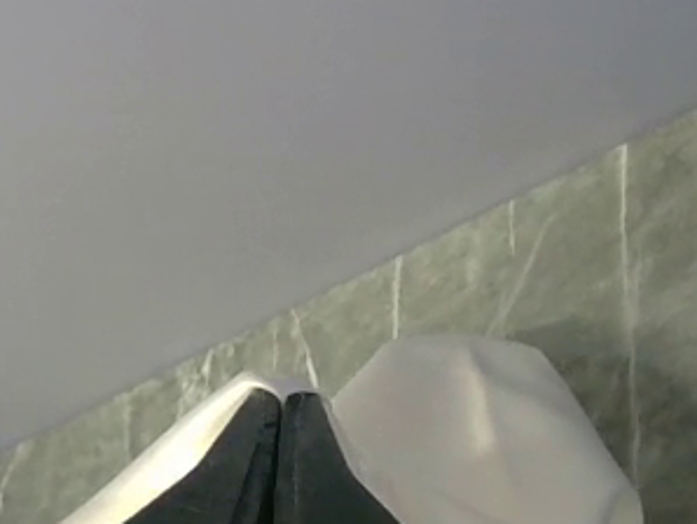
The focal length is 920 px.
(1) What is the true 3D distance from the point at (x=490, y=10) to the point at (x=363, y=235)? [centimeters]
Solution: 19.8
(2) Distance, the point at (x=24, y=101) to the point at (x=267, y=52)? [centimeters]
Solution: 9.6
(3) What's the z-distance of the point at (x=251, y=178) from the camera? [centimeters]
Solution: 44.4
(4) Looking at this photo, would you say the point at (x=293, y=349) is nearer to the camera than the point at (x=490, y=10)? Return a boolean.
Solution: false
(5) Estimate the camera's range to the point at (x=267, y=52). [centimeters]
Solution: 35.1
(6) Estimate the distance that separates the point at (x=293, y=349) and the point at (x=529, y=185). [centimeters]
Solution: 19.7
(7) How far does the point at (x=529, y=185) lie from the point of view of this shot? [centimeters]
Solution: 50.4
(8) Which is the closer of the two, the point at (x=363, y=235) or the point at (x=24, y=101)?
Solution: point at (x=24, y=101)
